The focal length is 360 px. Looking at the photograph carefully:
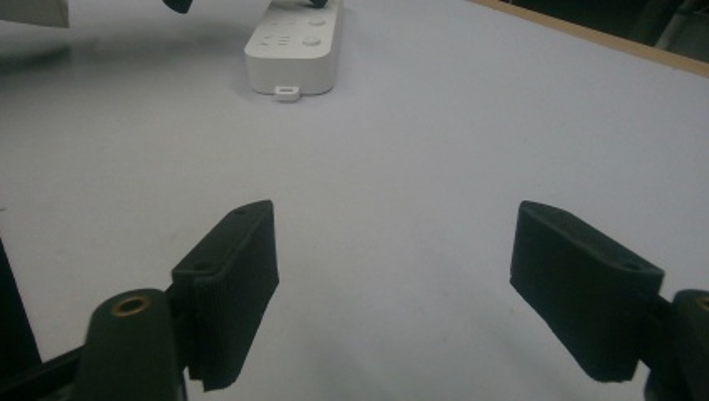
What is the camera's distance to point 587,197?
0.22 m

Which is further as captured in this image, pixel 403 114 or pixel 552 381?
pixel 403 114

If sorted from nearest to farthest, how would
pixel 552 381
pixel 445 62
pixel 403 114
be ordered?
pixel 552 381, pixel 403 114, pixel 445 62

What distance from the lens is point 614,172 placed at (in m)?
0.23

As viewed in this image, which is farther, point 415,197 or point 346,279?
point 415,197

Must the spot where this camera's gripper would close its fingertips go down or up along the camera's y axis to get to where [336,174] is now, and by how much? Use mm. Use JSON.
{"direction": "up", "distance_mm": 22}

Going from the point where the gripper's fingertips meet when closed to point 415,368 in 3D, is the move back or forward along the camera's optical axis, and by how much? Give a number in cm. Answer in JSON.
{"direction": "forward", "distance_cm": 3.3}

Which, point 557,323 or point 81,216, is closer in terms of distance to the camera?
point 557,323

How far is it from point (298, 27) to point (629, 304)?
311 mm

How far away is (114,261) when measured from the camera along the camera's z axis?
0.576 ft

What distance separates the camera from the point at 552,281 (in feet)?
0.28

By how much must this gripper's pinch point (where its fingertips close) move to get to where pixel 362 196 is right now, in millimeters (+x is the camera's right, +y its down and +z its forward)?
(-4, -9, 100)

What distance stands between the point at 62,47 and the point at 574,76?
0.47 m

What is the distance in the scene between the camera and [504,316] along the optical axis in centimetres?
16.2

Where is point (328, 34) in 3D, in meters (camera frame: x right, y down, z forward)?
(-0.021, -0.138, 0.300)

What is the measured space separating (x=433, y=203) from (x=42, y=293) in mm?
197

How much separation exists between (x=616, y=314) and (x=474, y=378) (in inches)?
3.51

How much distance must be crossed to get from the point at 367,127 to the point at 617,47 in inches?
13.08

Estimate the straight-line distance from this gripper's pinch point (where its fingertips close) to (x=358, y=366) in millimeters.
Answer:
69

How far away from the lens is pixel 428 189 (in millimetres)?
219

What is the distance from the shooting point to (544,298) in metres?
0.09

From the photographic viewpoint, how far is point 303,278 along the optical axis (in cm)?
17.3

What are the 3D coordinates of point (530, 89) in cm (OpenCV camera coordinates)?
(15.2, -9.5, 31.0)

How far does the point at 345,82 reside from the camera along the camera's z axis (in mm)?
307

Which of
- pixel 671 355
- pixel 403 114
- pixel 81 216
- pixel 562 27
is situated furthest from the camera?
pixel 562 27

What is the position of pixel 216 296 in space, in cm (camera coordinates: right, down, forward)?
(-2.4, 1.7, 6.3)

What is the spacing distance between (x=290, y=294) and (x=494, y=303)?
0.09m
